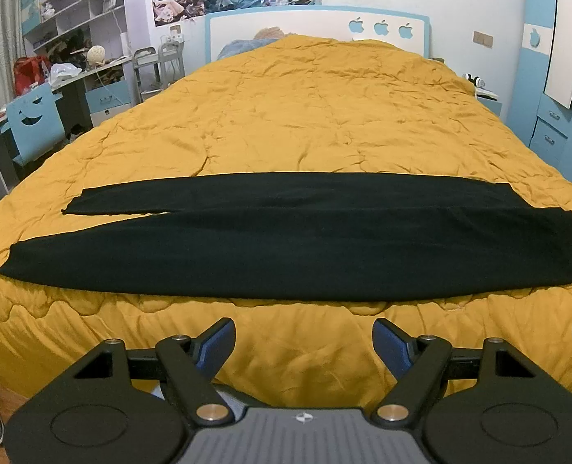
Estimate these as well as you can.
### Need to know the nearer one: point 452,115 or point 380,201. Reply in plain English.
Looks like point 380,201.

### Point 209,43 from point 408,304, distance (cm)? Reply in plain English.
roughly 220.5 cm

### Which one is less deep in the scene, point 490,294 or point 383,77? Reply in plain English.
Point 490,294 is closer to the camera.

### Tell me how far it is between point 490,294 and point 383,77. Use cm. Reply in plain English.
Best guess: 135.1 cm.

